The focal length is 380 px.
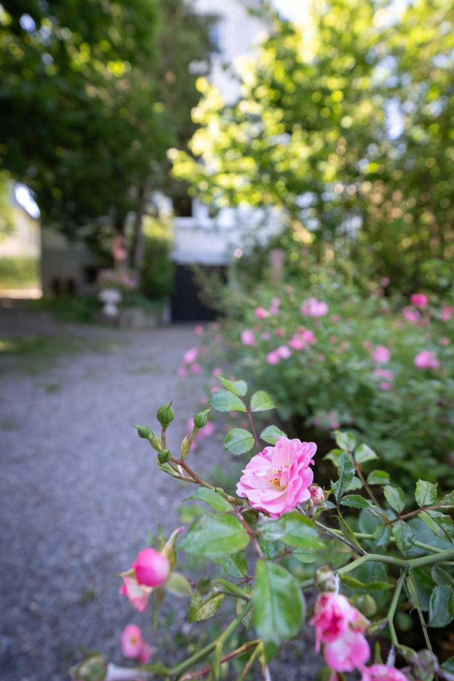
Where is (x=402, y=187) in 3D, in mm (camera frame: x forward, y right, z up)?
(4906, 2289, 1983)

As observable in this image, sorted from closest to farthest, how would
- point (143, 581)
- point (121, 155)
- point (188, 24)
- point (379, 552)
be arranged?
point (143, 581)
point (379, 552)
point (121, 155)
point (188, 24)

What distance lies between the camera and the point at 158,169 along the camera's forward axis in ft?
29.9

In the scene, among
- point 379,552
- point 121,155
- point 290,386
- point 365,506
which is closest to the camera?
point 365,506

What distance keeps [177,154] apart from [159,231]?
9.63ft

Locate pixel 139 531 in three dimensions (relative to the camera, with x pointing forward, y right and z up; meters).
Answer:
(1.92, -0.44, -0.97)

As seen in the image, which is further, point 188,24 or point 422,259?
point 188,24

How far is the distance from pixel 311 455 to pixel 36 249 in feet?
92.9

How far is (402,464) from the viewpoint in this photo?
1.17 metres

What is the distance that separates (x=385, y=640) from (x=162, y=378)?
3553 millimetres

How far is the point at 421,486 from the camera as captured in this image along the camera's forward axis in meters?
0.48

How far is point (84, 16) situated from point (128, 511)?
5878 mm

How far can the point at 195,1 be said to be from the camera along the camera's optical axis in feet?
34.4

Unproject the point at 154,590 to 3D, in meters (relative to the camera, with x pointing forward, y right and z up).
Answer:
(0.36, -0.07, -0.24)

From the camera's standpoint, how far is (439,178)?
454 centimetres

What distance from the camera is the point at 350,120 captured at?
4.83 m

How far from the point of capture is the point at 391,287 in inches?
171

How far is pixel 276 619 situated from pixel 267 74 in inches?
236

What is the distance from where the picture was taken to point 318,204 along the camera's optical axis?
5196 mm

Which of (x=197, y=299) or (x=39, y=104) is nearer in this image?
(x=39, y=104)

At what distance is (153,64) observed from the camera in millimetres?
8240

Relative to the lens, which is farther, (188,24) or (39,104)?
(188,24)

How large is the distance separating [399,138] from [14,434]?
17.5ft
